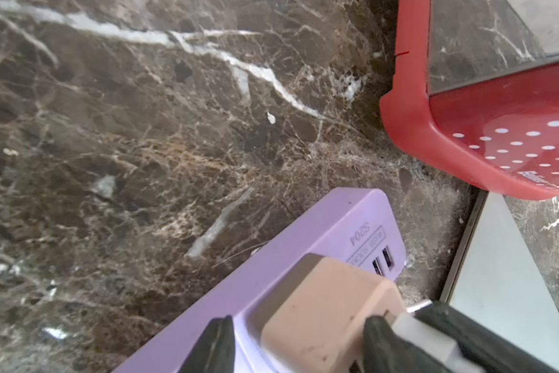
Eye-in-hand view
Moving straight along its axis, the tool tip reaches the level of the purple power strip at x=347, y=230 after 6.3 cm.
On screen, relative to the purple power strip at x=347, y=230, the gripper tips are lower.
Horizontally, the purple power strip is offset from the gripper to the right.
